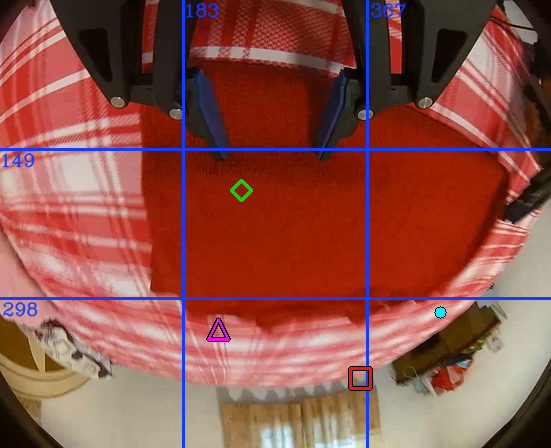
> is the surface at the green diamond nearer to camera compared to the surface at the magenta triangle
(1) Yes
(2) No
1
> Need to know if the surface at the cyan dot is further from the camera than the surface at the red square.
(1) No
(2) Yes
1
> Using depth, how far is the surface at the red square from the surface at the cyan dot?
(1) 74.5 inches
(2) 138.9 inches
1
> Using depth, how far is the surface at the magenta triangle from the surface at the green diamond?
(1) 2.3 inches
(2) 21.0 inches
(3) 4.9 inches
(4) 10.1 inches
4
